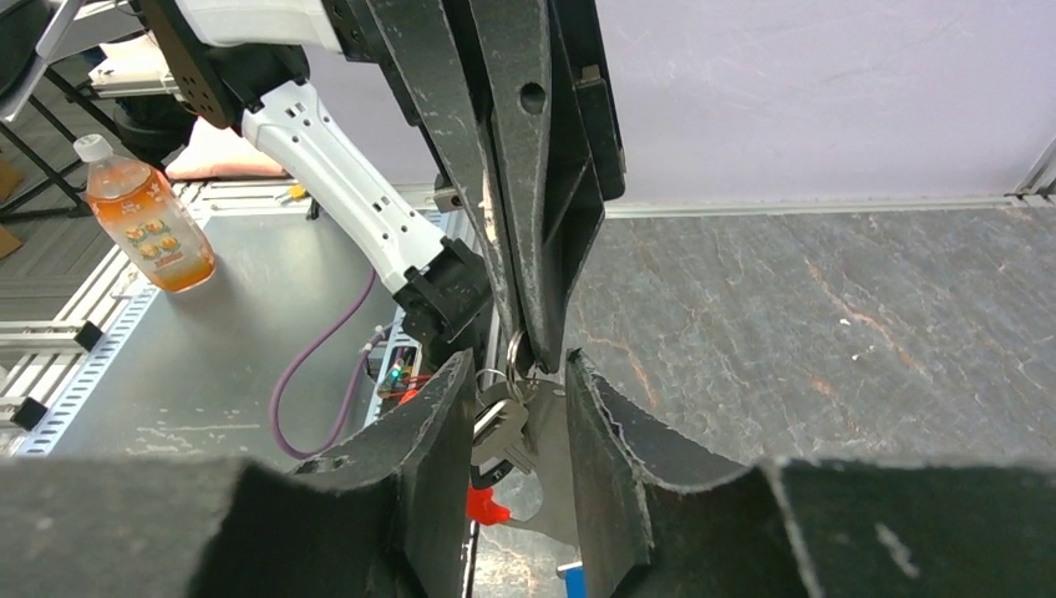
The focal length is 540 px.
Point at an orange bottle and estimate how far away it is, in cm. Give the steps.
Pixel: (145, 218)
Edge pixels: (108, 232), (171, 189)
Apparent size = √((171 - 108)² + (232 - 189)²) = 76 px
Actual size ≈ 8.3 cm
Depth = focal length × actual size / apparent size = 540 × 8.3 / 76 = 59.0 cm
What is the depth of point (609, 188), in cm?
21.0
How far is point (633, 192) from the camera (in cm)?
80.7
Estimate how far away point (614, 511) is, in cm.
7.4
